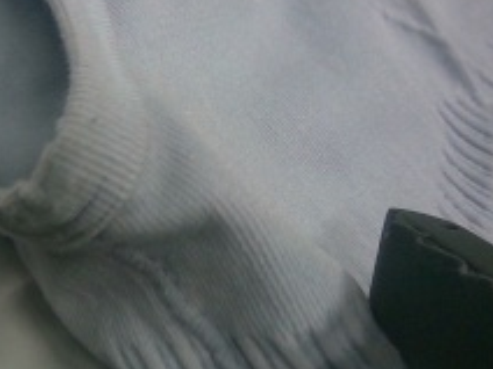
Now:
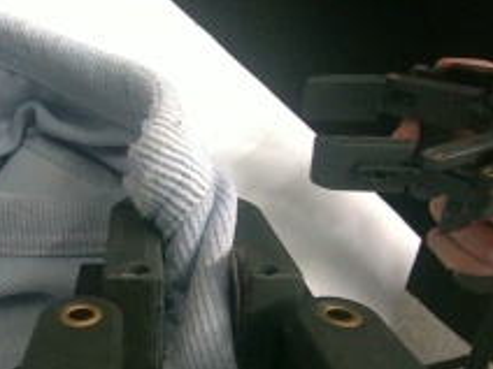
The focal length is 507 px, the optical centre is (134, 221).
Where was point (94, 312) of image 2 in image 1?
on the gripper
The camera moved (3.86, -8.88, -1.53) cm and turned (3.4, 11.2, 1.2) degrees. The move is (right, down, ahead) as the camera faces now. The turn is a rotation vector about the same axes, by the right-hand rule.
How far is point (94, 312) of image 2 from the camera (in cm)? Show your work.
In image 1: it moves with the camera, so can't triangulate
Depth by eye ≈ 7.4 cm
